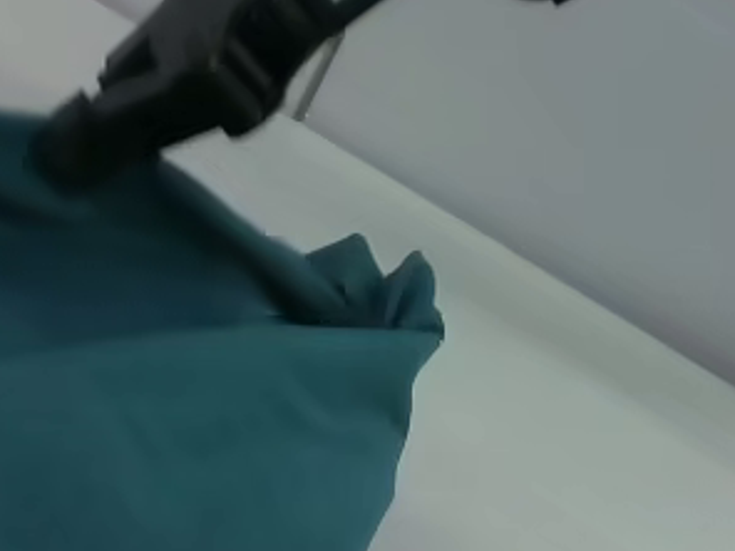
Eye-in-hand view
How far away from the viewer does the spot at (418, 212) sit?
~787 millimetres.

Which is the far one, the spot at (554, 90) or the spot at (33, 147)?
The spot at (554, 90).

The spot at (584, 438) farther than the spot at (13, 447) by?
~224 millimetres.

